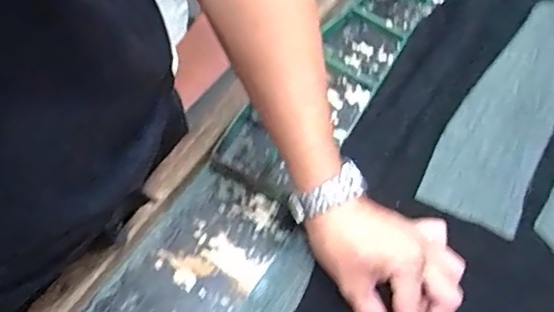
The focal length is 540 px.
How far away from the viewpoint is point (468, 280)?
1.524ft

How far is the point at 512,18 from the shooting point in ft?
2.184

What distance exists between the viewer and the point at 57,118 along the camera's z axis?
272 millimetres

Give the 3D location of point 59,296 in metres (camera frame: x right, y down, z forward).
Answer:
(-0.175, 0.114, 0.438)

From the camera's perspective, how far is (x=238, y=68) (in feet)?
1.369

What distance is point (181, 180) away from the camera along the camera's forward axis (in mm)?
500

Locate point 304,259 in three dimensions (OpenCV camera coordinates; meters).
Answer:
(0.025, 0.091, 0.470)

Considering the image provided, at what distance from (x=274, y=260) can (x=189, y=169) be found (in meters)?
0.117

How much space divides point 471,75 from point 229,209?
12.22 inches

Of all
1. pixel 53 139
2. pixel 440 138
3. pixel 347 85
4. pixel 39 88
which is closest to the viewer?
pixel 39 88

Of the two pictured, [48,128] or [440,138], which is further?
[440,138]

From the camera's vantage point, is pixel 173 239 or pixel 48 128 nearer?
pixel 48 128

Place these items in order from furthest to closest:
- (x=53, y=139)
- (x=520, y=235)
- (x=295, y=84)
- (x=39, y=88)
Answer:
(x=520, y=235), (x=295, y=84), (x=53, y=139), (x=39, y=88)

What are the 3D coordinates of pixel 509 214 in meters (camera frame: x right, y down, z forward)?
(0.220, 0.055, 0.500)

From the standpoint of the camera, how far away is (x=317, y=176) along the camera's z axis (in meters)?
0.425

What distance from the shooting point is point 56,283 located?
44.0 cm

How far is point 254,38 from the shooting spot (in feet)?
1.268

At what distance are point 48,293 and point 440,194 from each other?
0.356m

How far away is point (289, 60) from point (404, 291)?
0.650ft

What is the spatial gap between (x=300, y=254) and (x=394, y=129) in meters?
0.176

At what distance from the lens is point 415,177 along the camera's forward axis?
0.527 m

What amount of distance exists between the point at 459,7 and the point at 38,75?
0.566m
